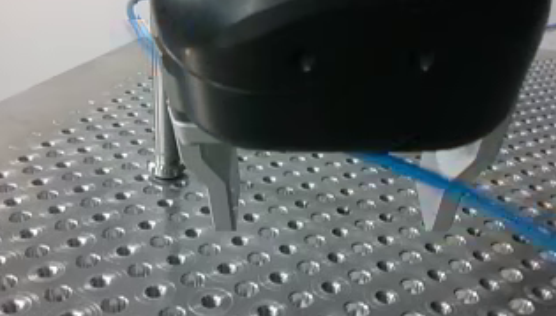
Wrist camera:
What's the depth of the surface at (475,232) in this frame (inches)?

9.6 inches from the camera.

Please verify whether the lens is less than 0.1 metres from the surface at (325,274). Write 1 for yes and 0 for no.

0

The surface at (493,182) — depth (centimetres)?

29.7 centimetres.

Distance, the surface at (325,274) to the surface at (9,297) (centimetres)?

About 11.0 centimetres apart.

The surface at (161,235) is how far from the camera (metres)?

About 0.220 metres from the camera.

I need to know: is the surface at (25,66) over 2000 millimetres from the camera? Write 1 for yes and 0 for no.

0

